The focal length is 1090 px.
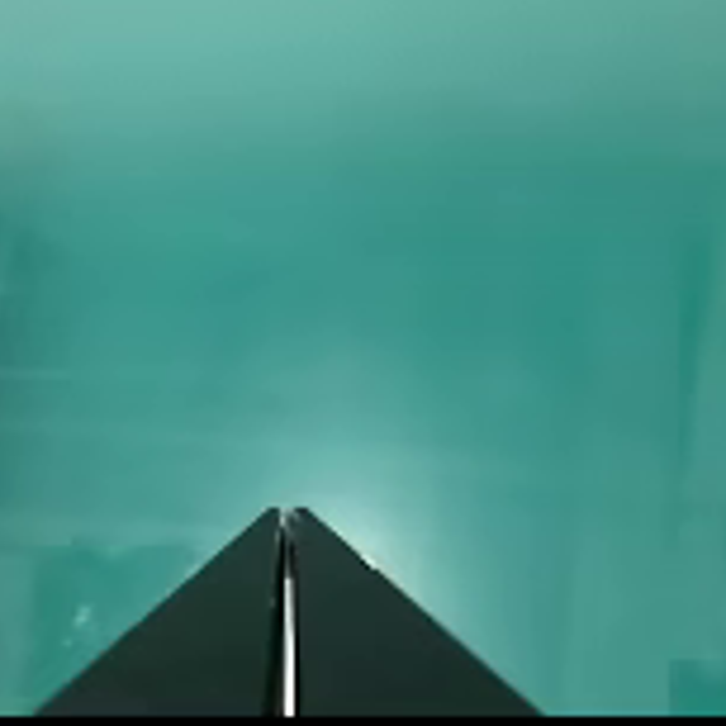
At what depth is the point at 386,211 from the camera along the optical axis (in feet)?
1.567

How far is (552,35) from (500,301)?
0.117 m

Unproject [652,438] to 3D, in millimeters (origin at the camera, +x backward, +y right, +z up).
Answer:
(-420, 106, -28)

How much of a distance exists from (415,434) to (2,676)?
0.218m

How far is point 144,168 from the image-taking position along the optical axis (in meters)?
0.524

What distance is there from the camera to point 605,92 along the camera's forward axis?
0.459m

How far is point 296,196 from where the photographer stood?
1.620 feet

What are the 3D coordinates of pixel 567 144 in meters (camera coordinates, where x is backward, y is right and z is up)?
(-0.459, 0.082, 0.089)

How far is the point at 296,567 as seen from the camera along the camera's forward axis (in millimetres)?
145

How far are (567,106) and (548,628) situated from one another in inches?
8.29

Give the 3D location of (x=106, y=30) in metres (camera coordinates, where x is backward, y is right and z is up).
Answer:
(-0.553, -0.132, 0.172)

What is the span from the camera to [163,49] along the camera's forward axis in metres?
0.538

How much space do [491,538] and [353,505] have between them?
60 mm

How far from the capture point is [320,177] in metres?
0.492

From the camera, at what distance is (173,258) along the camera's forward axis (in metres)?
0.508

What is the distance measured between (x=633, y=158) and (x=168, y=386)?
0.719 feet

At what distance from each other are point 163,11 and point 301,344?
0.197 meters

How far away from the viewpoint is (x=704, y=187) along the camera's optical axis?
437mm
